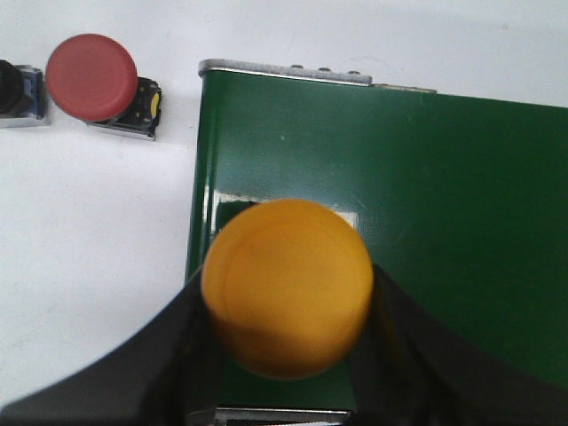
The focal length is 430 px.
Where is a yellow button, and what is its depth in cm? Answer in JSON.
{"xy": [287, 281], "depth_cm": 10.2}
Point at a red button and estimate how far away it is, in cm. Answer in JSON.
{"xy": [91, 80], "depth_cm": 19.4}
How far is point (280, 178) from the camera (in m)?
0.203
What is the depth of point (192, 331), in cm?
8.7
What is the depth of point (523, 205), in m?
0.213
